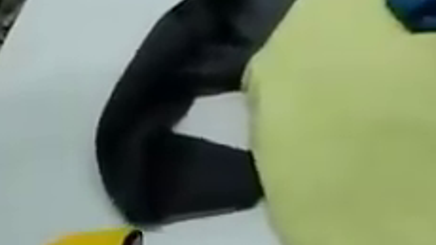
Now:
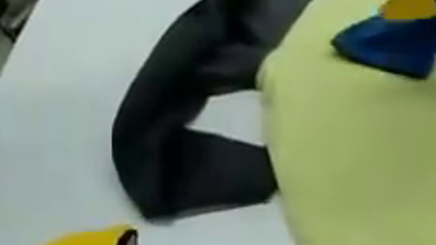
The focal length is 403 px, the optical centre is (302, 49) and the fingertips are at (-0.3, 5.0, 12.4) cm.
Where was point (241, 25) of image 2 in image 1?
[227, 24]
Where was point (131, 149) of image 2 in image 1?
[116, 152]
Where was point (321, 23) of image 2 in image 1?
[309, 21]
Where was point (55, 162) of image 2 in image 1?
[42, 165]
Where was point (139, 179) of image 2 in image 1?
[123, 184]
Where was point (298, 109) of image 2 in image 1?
[285, 110]
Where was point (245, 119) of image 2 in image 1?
[230, 122]
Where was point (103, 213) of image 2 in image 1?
[89, 217]
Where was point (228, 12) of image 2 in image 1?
[213, 10]
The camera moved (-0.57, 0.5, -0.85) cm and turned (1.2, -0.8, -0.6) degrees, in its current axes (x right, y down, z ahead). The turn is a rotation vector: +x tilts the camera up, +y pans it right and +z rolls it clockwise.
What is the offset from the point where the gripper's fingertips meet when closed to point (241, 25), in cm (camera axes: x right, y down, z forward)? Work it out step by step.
Same point in image 1: (227, 24)
Lens distortion: small
With the camera's turn undone = (227, 24) rotated by (-1.2, 0.8, 0.6) degrees = (233, 32)
Shift in x = 233 - 241 = -8 px, too small to triangulate
Depth by eye ~ 36.1 cm
Right of the camera = (x - centre x) * depth / focal length = (241 - 302) * 36.1 / 403 = -5.5 cm
Down from the camera = (y - centre y) * depth / focal length = (25 - 49) * 36.1 / 403 = -2.1 cm
From the fingertips = (right, down, depth) - fingertips = (-5.5, -2.1, 36.1) - (-0.3, 5.0, 12.4) = (-5.2, -7.1, 23.7) cm
Between the fingers? no
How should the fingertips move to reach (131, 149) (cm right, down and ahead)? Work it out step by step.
Same point in image 1: (116, 152)
Lens distortion: too large to triangulate
Depth by eye ~ 24.3 cm
Right of the camera ~ -11.2 cm
Down from the camera ~ 6.6 cm
From the fingertips = (right, down, depth) - fingertips = (-11.2, 6.6, 24.3) - (-0.3, 5.0, 12.4) = (-10.9, 1.6, 11.9) cm
Between the fingers? no
